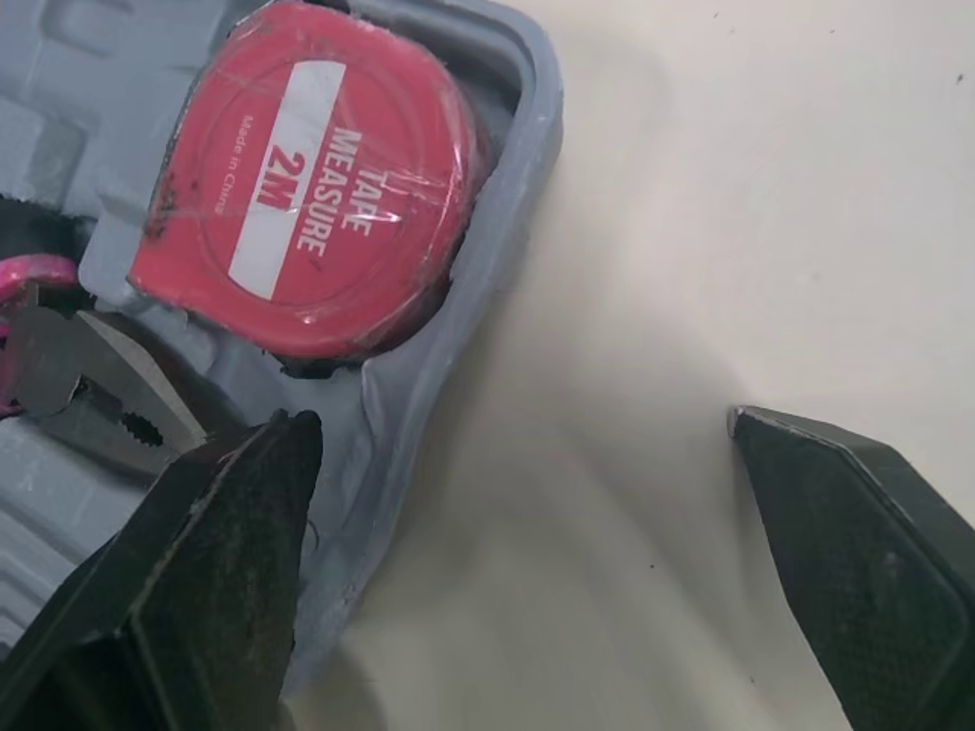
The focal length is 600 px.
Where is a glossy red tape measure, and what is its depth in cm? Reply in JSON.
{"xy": [328, 200], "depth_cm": 8.4}
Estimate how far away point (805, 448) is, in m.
0.077
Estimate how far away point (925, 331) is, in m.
0.092
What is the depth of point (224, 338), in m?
0.108
